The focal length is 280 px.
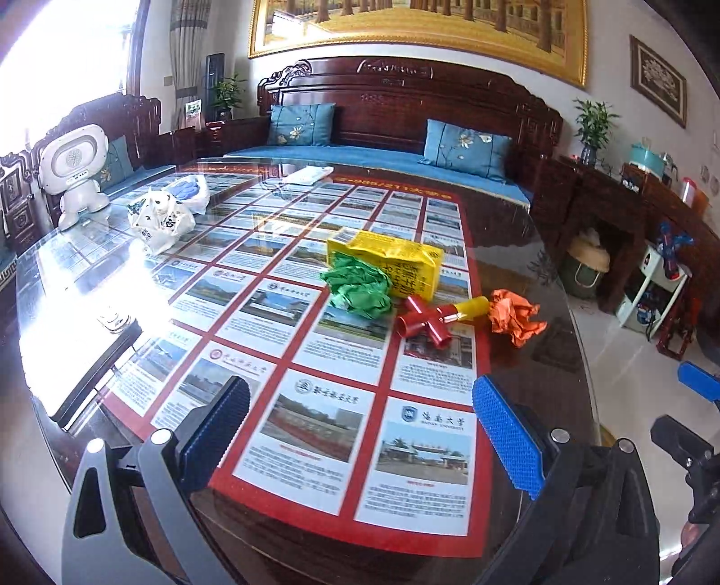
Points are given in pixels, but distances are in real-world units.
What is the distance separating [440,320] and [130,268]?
42.8 centimetres

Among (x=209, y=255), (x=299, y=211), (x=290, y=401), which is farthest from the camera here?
(x=299, y=211)

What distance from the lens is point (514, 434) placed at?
0.238ft

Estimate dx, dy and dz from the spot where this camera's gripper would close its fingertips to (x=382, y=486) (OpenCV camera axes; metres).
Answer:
(0.014, 0.084, 0.017)

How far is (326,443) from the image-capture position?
0.556 feet

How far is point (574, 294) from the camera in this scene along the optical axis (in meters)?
1.237

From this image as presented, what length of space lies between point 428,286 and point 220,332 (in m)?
0.205

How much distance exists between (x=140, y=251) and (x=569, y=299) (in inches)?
70.20

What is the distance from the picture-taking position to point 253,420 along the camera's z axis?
0.575ft

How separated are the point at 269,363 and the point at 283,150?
1.663 metres

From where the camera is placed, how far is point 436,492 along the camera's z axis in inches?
5.66

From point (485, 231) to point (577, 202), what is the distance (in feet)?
3.257

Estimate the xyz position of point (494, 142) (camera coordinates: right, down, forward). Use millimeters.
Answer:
(746, -888, 1241)

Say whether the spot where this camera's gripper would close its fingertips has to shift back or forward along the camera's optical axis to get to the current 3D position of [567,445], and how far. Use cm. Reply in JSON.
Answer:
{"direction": "back", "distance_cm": 7.5}

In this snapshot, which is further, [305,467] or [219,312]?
[219,312]

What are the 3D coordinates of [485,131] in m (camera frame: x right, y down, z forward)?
(0.744, -1.015, 1.318)

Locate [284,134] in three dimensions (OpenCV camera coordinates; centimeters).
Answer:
(-53.9, -115.6, 163.0)

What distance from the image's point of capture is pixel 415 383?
0.214 metres

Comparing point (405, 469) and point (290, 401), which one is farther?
point (290, 401)

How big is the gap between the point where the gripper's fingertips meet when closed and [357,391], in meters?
0.082

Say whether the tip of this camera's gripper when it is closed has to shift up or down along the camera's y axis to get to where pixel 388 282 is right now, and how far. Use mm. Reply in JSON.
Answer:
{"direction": "up", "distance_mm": 52}

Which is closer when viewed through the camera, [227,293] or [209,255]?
[227,293]

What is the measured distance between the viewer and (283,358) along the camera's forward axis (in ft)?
0.730

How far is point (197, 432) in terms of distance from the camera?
6.7cm

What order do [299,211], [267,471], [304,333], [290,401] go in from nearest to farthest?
[267,471] < [290,401] < [304,333] < [299,211]

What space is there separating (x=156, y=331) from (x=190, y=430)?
223 millimetres

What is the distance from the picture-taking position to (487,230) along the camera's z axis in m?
0.486
